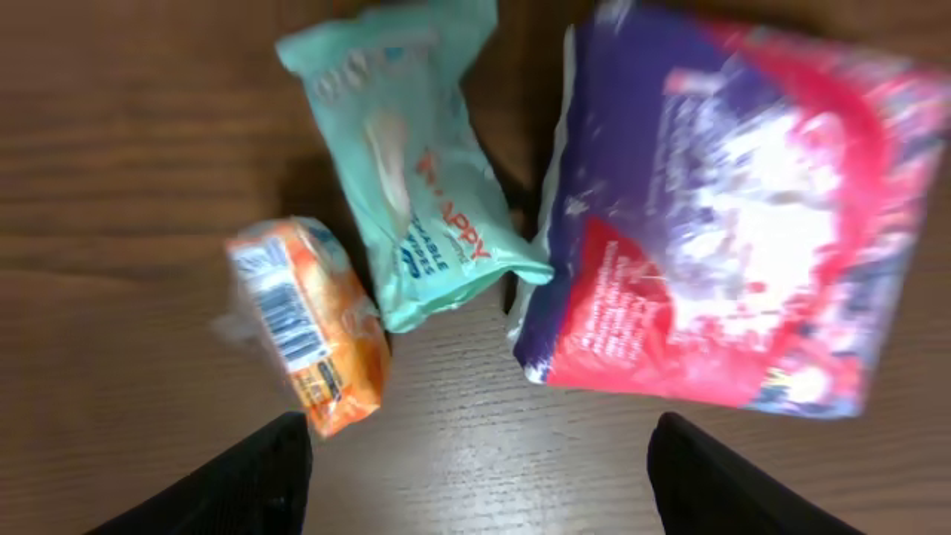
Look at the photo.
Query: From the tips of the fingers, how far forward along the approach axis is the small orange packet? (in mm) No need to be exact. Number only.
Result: 69
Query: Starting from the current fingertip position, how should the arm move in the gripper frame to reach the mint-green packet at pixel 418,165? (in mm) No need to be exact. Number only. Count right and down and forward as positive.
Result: [-20, -31, 94]
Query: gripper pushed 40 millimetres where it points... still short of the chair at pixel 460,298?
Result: not in frame
